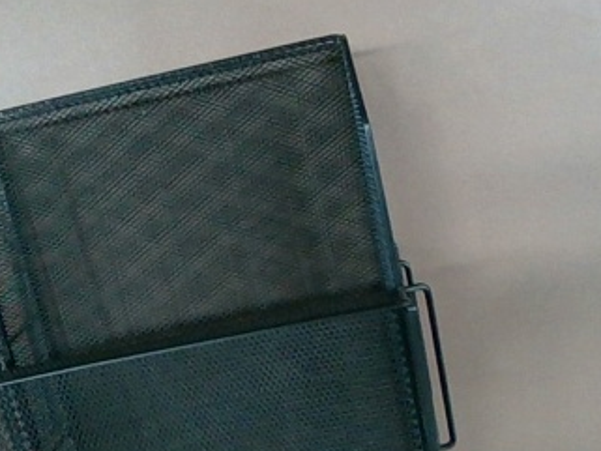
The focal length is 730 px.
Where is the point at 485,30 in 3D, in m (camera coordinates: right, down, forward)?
(0.118, -0.124, 0.477)

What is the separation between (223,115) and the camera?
1.575 feet

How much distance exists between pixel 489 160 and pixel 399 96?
73 mm

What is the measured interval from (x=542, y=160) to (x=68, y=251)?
1.065 feet

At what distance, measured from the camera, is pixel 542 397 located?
516 millimetres

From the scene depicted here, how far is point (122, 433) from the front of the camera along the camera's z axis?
0.513 metres

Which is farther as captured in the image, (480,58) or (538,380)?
(538,380)

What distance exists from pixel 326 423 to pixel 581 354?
7.27 inches

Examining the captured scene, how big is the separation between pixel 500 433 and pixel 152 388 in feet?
0.826

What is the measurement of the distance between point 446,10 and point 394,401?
0.870ft

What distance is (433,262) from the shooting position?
1.640 feet

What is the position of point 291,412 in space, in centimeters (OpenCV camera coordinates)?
(-0.7, 13.4, 51.1)

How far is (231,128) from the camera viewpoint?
1.579 ft

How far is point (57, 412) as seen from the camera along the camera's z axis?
0.492 m

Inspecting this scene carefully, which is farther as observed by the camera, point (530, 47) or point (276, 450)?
point (276, 450)

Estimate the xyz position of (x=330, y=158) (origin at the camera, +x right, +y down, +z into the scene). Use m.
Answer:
(0.019, -0.044, 0.485)

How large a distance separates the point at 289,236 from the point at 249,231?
0.088 ft

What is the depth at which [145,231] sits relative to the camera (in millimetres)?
490

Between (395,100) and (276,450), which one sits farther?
(276,450)

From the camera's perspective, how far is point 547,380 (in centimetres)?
51.4

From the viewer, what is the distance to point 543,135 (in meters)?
0.487
